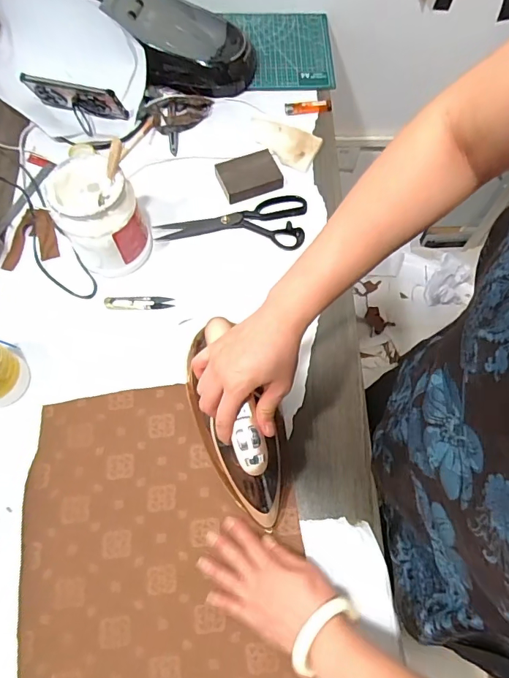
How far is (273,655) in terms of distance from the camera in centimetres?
49.7

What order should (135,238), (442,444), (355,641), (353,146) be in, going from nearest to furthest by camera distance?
1. (442,444)
2. (355,641)
3. (135,238)
4. (353,146)

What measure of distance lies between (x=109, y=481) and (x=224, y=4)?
3.812 feet

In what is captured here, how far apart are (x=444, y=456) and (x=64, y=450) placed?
1.614 ft

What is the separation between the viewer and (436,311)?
155.8 cm

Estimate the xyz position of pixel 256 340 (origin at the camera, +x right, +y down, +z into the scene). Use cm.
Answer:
(0.2, 0.1, 43.7)

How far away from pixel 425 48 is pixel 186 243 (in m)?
0.925

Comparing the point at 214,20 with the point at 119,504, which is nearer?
the point at 119,504

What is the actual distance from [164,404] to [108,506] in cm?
14.8

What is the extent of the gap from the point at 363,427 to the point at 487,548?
36.8cm

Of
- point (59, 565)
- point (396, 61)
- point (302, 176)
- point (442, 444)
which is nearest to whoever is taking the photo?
point (442, 444)

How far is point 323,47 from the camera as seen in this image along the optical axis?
983 mm

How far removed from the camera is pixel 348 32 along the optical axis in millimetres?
1095

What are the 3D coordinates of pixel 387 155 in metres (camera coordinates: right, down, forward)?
(0.118, -0.163, 0.386)

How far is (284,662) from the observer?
1.625ft

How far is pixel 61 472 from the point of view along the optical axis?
0.580 m

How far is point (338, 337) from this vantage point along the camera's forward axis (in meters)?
0.659

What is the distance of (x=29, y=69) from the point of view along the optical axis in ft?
3.005

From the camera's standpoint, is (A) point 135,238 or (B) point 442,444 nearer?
(B) point 442,444

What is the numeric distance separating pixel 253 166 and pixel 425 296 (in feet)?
3.375

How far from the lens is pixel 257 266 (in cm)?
73.7

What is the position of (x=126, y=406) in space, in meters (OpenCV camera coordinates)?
(-0.180, 0.095, 0.614)

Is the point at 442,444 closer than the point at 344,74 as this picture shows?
Yes
